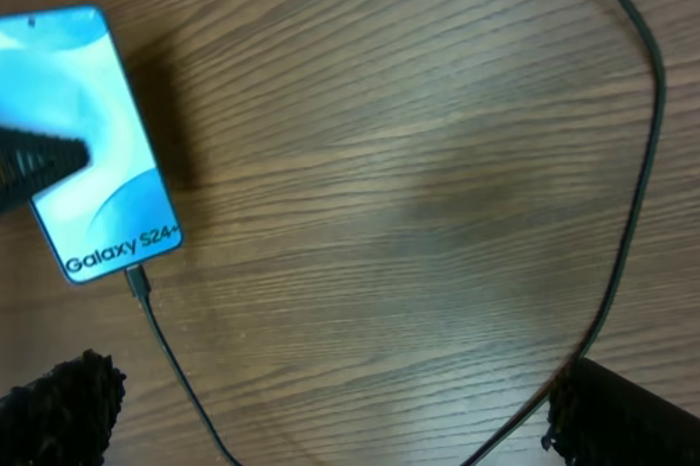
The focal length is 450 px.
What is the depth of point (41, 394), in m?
0.072
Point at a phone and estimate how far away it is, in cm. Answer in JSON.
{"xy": [39, 57], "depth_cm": 24.5}
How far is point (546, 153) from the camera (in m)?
0.290
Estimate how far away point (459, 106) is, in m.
0.297
